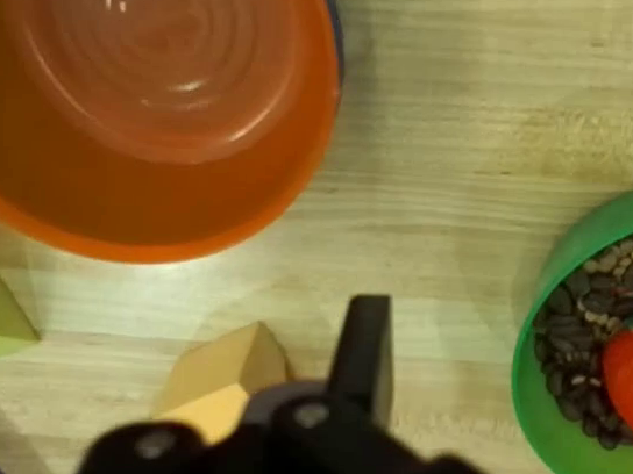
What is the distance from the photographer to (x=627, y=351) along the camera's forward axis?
0.27 m

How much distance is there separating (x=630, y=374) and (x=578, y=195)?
0.208 ft

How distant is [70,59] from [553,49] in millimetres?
150

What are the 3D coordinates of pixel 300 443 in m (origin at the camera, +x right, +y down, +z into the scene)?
(-0.002, 0.026, 0.109)

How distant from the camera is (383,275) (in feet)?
1.02

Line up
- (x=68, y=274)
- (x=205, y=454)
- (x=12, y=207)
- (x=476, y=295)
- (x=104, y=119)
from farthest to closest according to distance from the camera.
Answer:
(x=68, y=274)
(x=476, y=295)
(x=104, y=119)
(x=12, y=207)
(x=205, y=454)

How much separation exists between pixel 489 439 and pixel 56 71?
207 mm

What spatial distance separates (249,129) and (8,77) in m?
0.07

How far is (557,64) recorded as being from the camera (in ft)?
0.87

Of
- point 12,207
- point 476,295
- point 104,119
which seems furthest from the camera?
point 476,295

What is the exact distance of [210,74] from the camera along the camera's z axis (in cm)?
27.7

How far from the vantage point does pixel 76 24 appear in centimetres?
27.7

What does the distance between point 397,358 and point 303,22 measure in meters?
0.14

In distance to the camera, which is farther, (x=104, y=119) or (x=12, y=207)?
(x=104, y=119)

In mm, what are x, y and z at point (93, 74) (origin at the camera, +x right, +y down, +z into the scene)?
(-68, -51, 284)

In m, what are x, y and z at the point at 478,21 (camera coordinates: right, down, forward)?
(0.051, -0.068, 0.263)

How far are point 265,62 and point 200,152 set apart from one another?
0.124 feet

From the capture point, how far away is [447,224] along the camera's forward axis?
29.8cm

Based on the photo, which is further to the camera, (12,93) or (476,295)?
(476,295)

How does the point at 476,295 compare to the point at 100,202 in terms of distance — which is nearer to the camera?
the point at 100,202

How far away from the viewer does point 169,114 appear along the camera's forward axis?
0.936ft

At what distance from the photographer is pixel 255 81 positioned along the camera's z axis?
274mm

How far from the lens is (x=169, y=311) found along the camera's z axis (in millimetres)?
332
